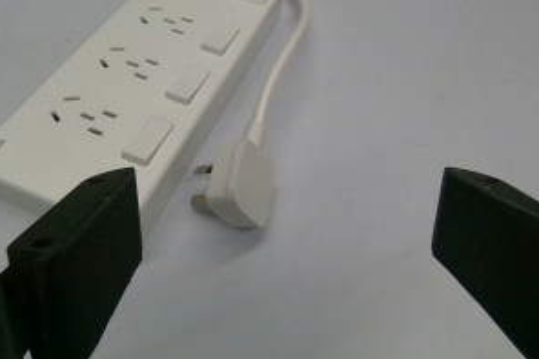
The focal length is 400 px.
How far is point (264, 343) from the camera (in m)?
0.175
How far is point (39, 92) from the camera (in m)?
0.208
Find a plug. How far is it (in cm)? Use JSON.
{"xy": [239, 192], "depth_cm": 17.9}
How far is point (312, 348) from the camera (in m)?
0.176
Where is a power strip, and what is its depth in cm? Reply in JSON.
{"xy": [124, 110], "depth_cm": 20.7}
